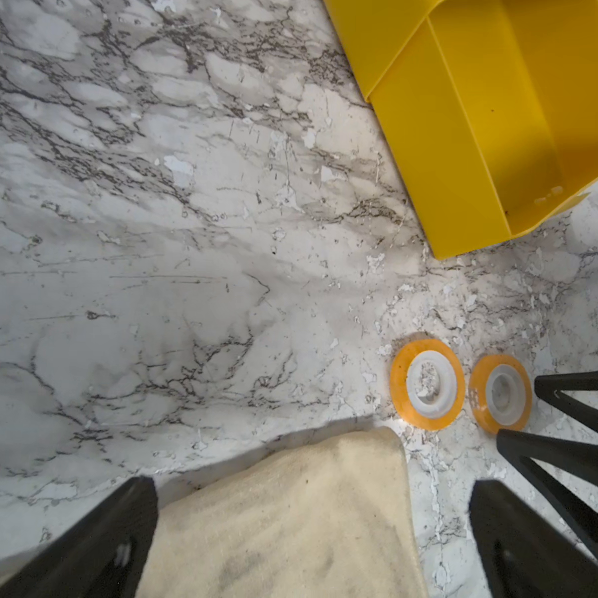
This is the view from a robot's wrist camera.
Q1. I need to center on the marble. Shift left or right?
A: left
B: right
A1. A

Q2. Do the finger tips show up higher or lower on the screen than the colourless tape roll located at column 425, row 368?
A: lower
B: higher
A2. A

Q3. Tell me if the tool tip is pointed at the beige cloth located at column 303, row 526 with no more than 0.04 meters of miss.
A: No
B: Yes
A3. A

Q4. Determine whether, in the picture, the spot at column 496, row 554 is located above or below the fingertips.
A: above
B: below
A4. B

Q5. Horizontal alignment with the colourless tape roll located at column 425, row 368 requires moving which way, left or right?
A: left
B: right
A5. B

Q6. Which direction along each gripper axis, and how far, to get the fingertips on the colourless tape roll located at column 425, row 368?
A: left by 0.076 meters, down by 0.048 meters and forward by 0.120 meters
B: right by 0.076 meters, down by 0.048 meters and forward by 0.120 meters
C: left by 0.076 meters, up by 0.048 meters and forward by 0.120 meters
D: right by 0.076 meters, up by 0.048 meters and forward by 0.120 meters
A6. B

